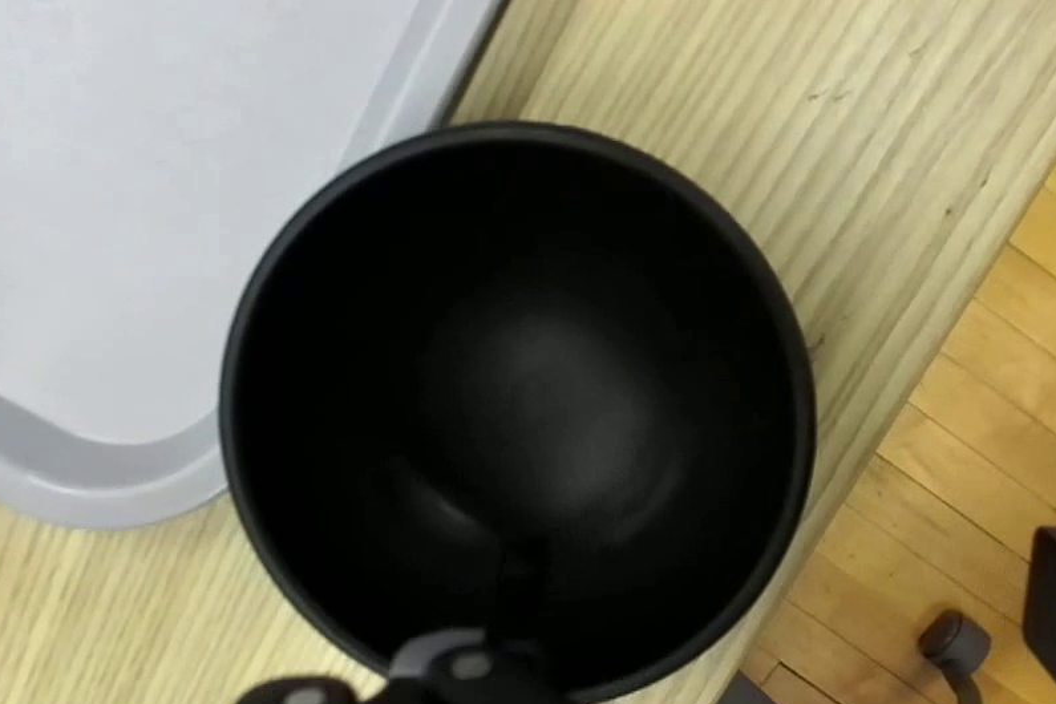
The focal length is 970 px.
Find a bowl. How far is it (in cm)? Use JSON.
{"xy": [516, 403], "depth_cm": 25.0}
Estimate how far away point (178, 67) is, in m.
0.24
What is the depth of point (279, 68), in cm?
24.1
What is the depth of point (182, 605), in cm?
27.3
